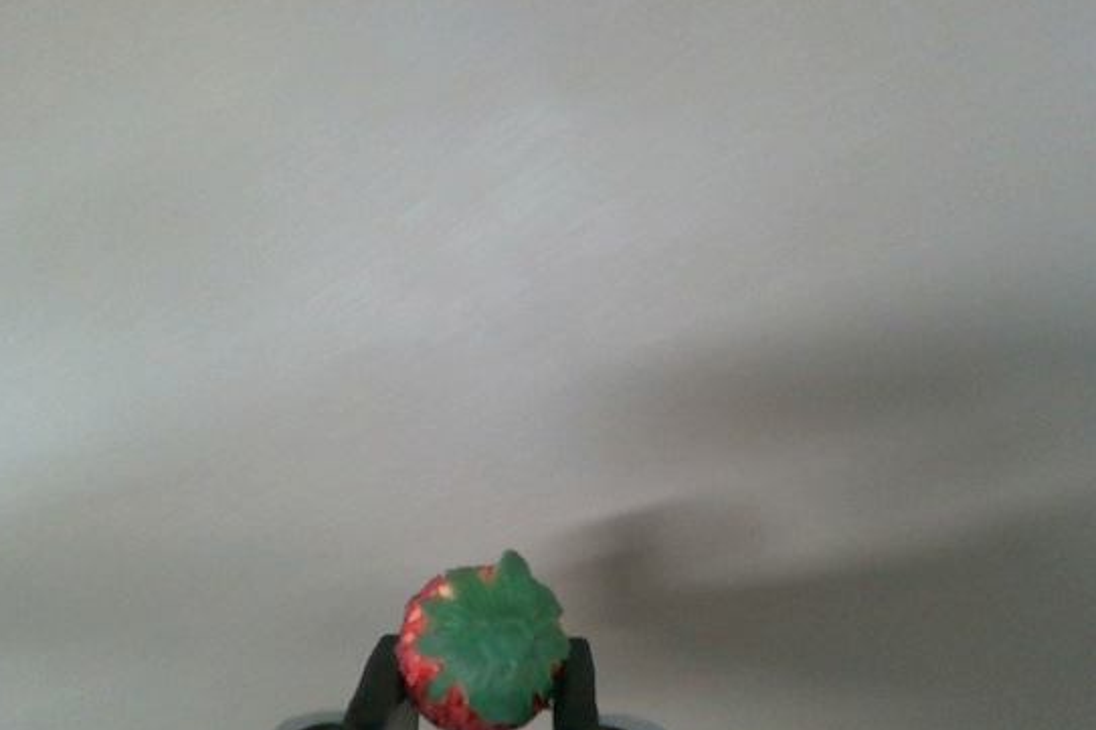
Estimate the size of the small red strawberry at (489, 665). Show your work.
Physical size ≈ 3.1 cm
Edge pixels: (457, 568), (510, 729)
Apparent size = sqrt((510 - 457)^2 + (729 - 568)^2) = 169 px
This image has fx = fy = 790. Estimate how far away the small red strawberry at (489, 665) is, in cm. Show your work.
Distance = focal length * physical size / apparent size = 790 * 3.1 / 169 = 14.5 cm
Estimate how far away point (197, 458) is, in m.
0.242
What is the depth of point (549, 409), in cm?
21.7
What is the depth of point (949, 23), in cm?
18.4
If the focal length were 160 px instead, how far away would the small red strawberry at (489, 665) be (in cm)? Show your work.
Distance = focal length * physical size / apparent size = 160 * 3.1 / 169 = 2.9 cm
